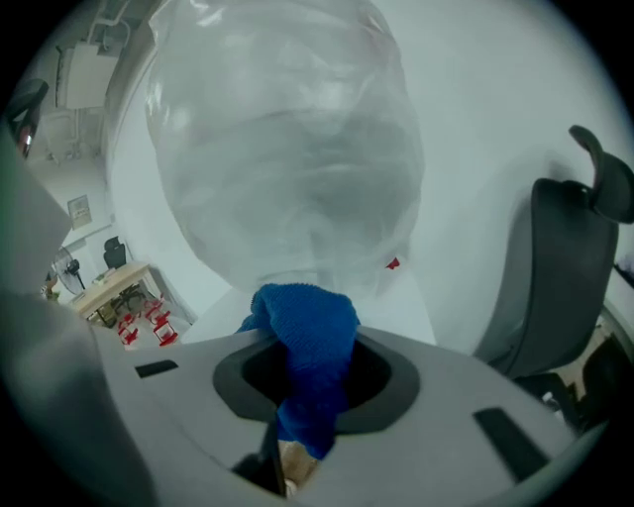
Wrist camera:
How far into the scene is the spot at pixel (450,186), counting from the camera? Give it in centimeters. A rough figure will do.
I'd estimate 20 cm.
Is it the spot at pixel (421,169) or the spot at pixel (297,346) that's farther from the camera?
The spot at pixel (421,169), I'd say.
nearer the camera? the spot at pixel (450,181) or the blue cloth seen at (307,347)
the blue cloth seen at (307,347)
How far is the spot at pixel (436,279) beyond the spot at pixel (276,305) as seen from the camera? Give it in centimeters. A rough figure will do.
by 19 cm
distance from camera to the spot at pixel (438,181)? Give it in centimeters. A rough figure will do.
20 cm from the camera.
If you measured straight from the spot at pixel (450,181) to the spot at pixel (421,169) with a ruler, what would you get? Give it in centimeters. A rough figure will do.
roughly 6 cm
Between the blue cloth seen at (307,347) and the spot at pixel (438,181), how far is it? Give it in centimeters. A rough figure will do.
approx 31 cm
